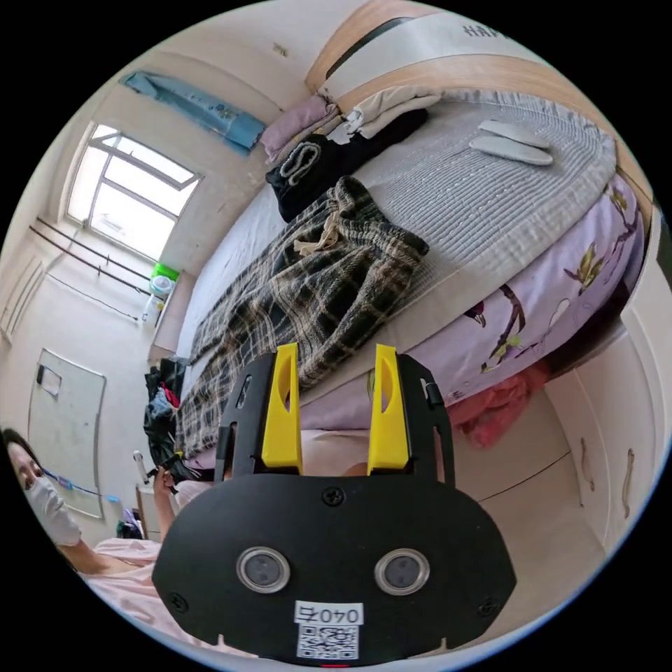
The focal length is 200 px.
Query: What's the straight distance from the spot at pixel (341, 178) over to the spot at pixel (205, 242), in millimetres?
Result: About 2295 mm, straight-line.
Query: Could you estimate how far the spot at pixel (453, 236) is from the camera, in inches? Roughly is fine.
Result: Roughly 7 in from the viewpoint.
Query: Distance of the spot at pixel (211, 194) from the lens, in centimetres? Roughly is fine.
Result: About 140 cm from the camera.
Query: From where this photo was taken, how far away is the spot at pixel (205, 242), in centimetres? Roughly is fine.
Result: Close to 179 cm.
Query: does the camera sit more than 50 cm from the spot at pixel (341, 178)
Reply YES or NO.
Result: NO
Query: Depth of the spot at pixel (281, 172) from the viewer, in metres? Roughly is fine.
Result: I'd say 0.40 m.
